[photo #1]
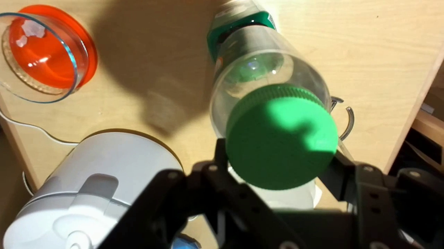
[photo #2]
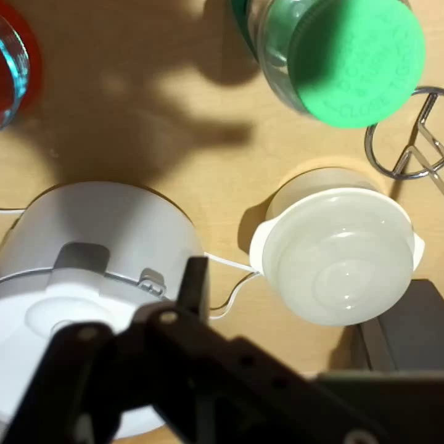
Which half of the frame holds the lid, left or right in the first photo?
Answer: Left
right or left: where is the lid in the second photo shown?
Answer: Right
